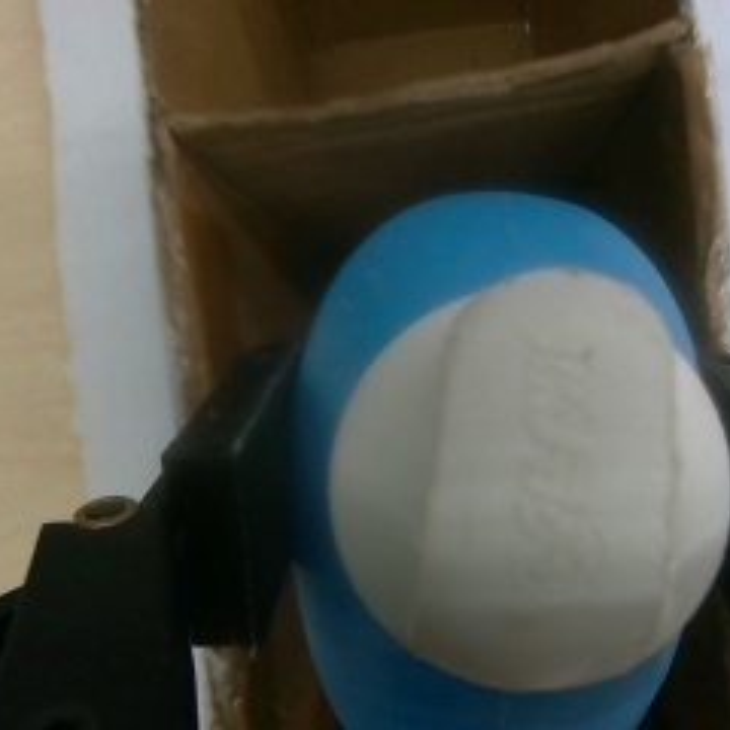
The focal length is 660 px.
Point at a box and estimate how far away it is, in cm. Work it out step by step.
Location: (342, 107)
Opposite edges: (155, 203), (712, 142)
Span in the image = sqrt((712 - 155)^2 + (203 - 142)^2) = 560 px
True span: about 10.0 cm
Distance from the camera = focal length * true span / span in the image = 660 * 10.0 / 560 = 11.8 cm
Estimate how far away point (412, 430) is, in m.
0.066
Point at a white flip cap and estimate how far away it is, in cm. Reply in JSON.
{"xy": [533, 488], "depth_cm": 6.2}
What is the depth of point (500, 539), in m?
0.061
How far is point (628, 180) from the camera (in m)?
0.146
